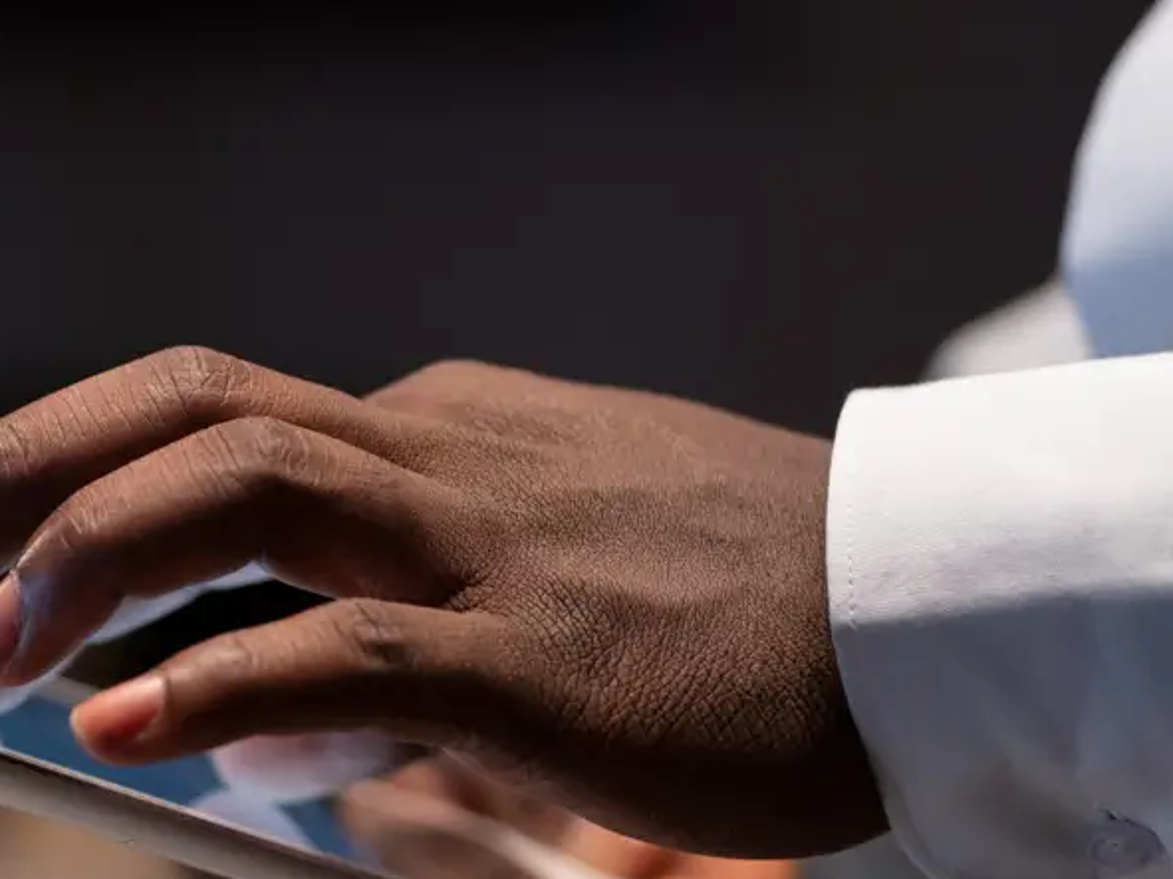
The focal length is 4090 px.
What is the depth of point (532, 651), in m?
0.52
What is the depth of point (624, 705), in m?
0.52
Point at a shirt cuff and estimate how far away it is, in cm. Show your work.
Pixel: (1070, 626)
Edge pixels: (999, 377), (1142, 864)
Size in pixels = sqrt((1142 - 999)**2 + (864 - 377)**2) = 508 px
Actual size ~ 6.7 cm
Distance = focal length * actual size / size in pixels = 4090 * 6.7 / 508 = 53.9 cm
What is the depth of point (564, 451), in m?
0.54
